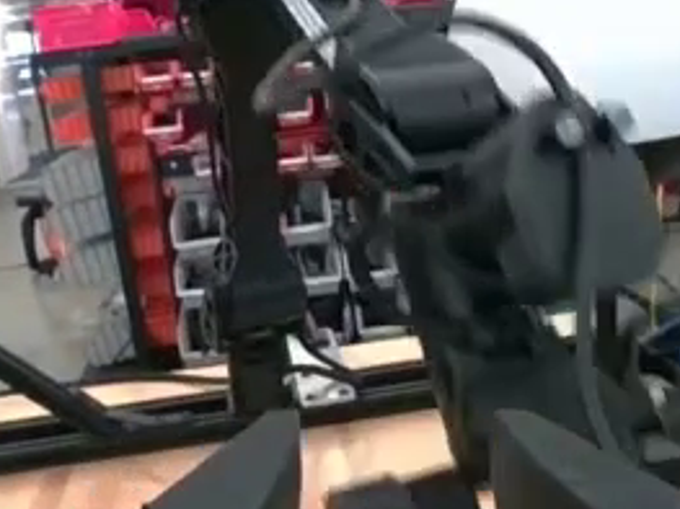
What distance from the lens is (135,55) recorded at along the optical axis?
96.48 inches

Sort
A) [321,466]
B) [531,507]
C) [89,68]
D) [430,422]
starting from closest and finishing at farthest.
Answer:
[531,507] → [321,466] → [430,422] → [89,68]

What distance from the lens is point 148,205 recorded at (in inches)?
101.45

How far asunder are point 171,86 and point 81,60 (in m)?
0.314

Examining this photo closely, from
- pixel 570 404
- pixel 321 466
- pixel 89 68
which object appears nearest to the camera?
pixel 570 404

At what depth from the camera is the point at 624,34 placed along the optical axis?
506 mm

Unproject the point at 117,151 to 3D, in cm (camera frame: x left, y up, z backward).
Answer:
(67.7, 31.2, -254.2)

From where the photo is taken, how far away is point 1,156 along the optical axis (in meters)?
5.325

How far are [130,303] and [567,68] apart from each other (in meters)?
2.342

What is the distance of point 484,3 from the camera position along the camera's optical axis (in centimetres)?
54.9

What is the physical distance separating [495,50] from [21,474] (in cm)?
52.9

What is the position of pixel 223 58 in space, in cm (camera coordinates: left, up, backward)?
(7.9, 13.1, -56.7)

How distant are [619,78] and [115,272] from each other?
245.4cm

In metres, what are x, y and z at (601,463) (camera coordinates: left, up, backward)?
(-0.027, -0.022, -0.088)

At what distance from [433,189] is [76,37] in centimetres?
242.3

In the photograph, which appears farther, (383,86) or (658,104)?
(658,104)

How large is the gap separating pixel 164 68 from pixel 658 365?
77.60 inches

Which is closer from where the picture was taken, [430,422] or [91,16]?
[430,422]

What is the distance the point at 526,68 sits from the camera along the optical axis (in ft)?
1.667

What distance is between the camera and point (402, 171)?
35.7cm

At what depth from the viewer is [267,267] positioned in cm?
69.0

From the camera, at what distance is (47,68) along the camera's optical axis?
2573 mm

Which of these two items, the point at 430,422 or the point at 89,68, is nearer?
the point at 430,422
